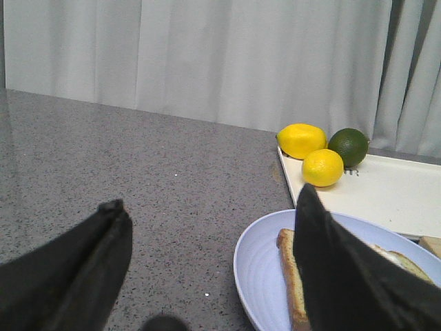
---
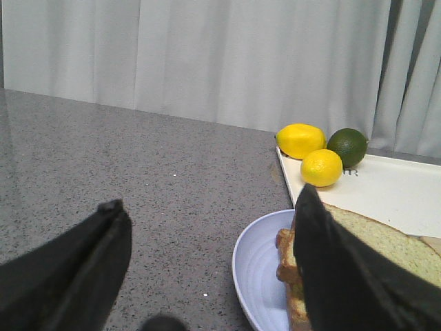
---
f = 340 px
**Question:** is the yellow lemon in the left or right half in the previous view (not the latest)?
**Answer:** Right.

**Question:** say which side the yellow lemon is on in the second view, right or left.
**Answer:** Right.

